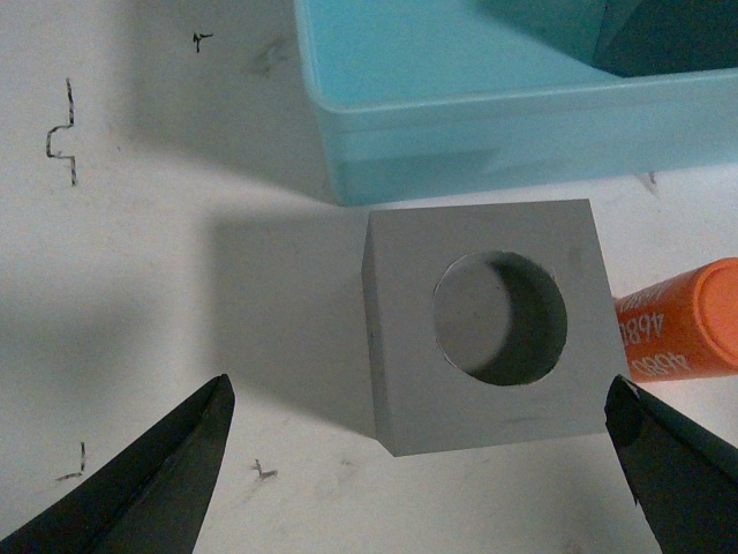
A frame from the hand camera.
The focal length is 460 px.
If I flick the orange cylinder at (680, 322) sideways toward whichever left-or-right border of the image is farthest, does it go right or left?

left

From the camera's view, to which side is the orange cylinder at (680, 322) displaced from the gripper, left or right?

right

